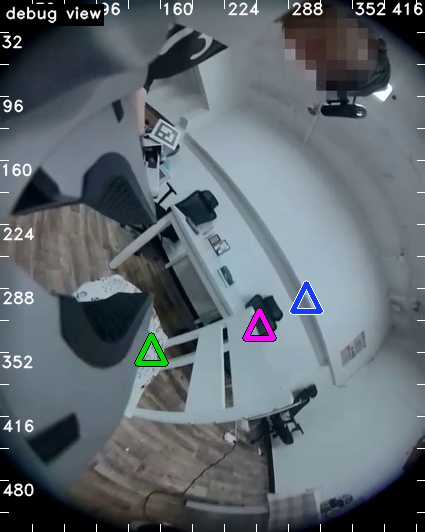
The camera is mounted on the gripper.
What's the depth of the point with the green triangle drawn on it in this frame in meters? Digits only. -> 0.39
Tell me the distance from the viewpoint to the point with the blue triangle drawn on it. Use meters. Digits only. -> 1.37
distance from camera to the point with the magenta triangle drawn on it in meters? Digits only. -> 1.35
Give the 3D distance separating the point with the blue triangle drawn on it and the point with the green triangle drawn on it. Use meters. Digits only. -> 1.73
